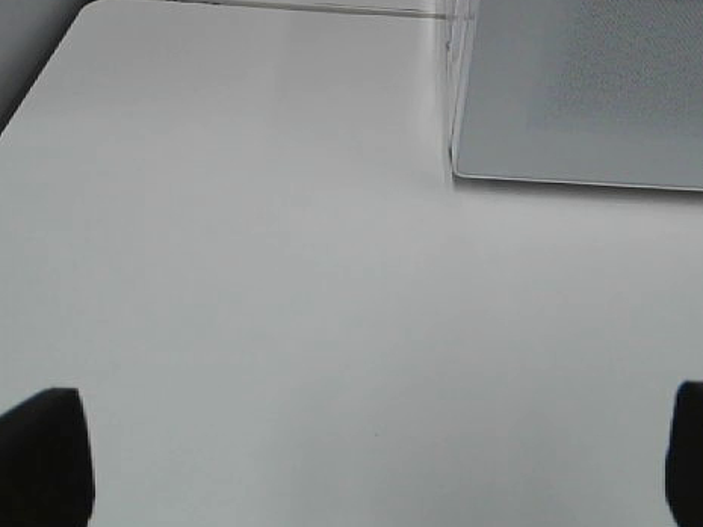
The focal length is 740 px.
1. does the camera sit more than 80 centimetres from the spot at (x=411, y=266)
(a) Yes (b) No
(b) No
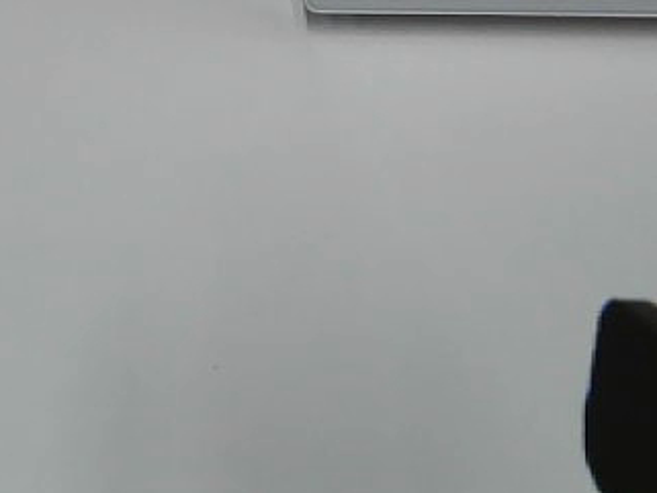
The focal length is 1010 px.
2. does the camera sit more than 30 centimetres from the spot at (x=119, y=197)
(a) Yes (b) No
(a) Yes
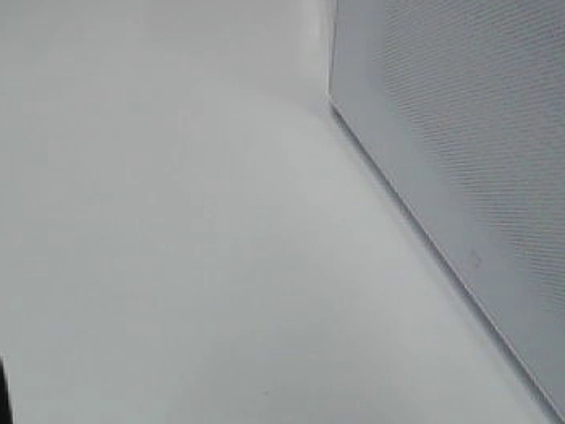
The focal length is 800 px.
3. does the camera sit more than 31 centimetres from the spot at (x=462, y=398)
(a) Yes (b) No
(a) Yes
